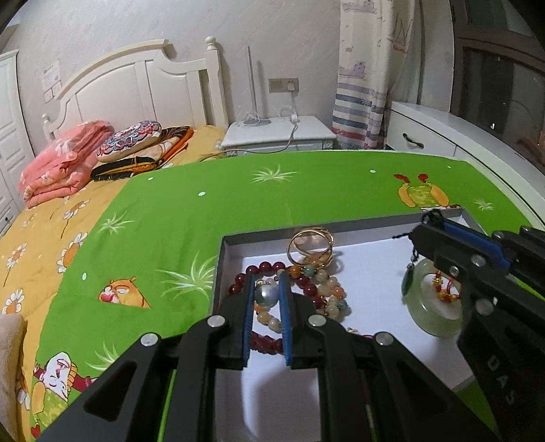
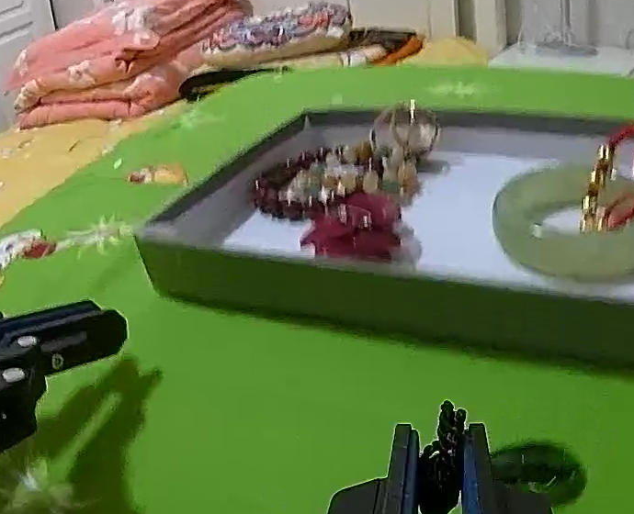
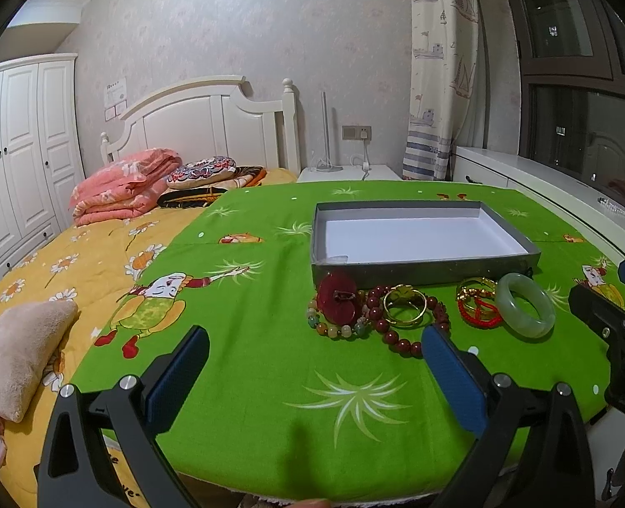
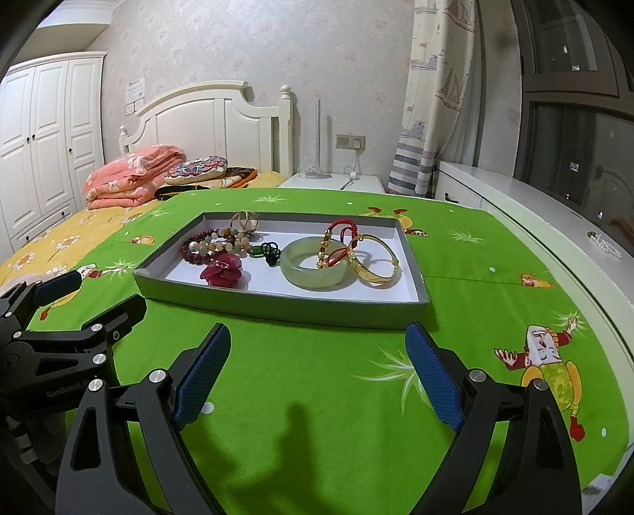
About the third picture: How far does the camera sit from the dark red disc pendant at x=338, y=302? 216 millimeters
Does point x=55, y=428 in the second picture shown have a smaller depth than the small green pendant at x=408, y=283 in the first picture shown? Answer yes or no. no
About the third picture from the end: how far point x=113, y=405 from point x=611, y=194 241 millimeters
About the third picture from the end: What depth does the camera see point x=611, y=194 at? 242 millimeters
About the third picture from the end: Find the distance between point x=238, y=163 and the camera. 327 millimeters
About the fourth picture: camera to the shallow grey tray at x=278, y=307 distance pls 196 millimeters
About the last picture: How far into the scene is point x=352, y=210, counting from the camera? 440 millimeters
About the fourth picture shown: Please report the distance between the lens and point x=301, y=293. 238 millimeters
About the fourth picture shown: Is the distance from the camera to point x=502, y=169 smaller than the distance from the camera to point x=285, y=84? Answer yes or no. yes
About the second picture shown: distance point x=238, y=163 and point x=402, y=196 98 millimeters
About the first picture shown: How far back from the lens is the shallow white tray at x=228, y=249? 193 millimeters
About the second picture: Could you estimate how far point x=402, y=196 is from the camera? 308 millimeters
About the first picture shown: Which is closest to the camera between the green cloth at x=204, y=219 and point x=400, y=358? point x=400, y=358
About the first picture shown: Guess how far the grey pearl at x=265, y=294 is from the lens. 113 millimeters
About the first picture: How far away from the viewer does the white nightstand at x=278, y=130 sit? 1022 millimeters
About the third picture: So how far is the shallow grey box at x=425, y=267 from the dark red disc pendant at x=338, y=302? 99 millimeters
